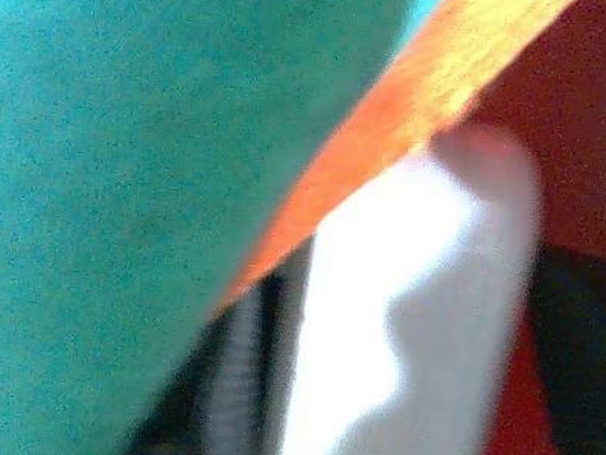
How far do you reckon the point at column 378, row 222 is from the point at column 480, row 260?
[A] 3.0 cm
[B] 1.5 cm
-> [B] 1.5 cm
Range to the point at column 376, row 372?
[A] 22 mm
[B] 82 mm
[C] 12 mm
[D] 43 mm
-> [B] 82 mm
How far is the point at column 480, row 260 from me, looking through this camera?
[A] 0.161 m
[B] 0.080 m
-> [B] 0.080 m
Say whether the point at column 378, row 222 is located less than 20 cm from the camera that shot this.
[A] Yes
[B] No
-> [A] Yes
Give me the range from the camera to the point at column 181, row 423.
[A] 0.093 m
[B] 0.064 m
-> [B] 0.064 m
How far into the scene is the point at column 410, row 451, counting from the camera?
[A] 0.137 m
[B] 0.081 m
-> [B] 0.081 m
